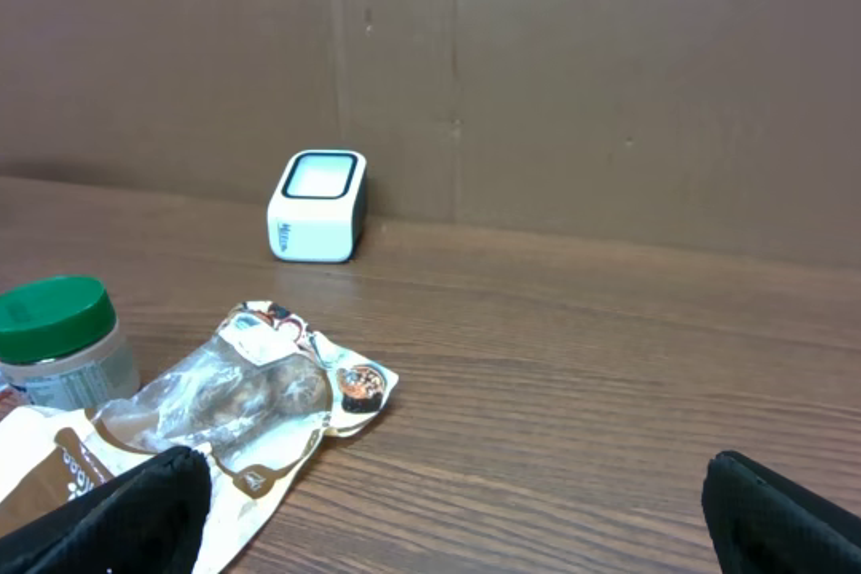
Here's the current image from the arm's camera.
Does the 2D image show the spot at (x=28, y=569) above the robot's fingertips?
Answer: No.
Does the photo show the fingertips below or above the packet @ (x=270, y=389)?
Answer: In the photo, the fingertips are below the packet @ (x=270, y=389).
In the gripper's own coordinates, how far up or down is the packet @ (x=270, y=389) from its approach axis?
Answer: The TCP, moving up or down in the gripper's frame to center on the packet @ (x=270, y=389), needs to go 12.6 centimeters down.
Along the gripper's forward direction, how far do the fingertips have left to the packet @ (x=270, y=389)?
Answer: 19.8 centimeters.
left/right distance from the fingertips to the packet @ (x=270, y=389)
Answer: It comes to 12.1 centimeters to the left.
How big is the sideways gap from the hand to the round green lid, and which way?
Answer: For the round green lid: 24.2 centimeters to the left.
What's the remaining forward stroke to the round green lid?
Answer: About 19.4 centimeters.
